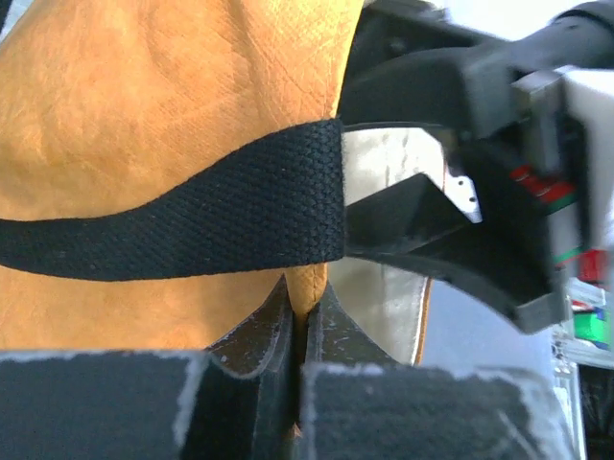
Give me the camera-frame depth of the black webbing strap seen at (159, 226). 13.5 cm
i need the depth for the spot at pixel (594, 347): 75.3 cm
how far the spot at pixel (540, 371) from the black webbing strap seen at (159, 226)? 73.1 cm
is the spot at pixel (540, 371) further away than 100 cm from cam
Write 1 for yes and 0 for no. 0
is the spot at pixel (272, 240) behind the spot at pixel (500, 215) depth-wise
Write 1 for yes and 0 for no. 0
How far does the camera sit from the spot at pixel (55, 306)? 19.7 cm
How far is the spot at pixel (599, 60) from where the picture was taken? 12.7 cm
